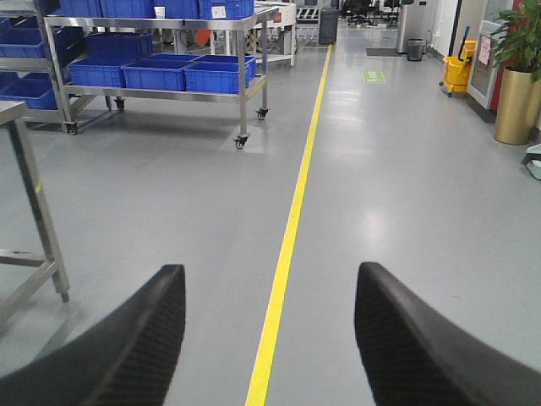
What's the depth of the point at <515, 161> in this frame? Tell me briefly. Depth: 2.91m.
Depth of the point at <134, 322> from the viewer? Tell me briefly. Depth: 0.08m.
What's the distance to the point at <502, 182> from the camera position? Tell me briefly. Approximately 2.63m.
Tell me how far into the scene the point at <282, 381> sits, measured from the camera. Tell me briefly. Somewhere near 1.32m.
So how far is the point at <346, 336> from the point at <282, 381>? Answer in a sentence. It's about 0.30m.
How far is the point at <152, 147> from where the picture was taken? Tell me briefly. 3.12m or so.
Need the closer of the point at <346, 336> and the point at <132, 215> to the camera. Answer in a sentence. The point at <346, 336> is closer.
